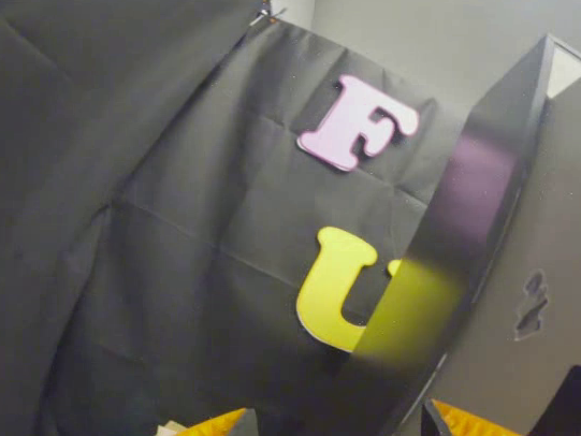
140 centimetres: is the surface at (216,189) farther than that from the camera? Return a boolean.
false
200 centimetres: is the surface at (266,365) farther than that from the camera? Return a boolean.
false
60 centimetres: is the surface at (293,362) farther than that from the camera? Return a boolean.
true
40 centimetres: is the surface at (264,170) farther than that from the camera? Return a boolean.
true
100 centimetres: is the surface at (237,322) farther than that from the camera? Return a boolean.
false
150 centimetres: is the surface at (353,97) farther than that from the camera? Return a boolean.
false
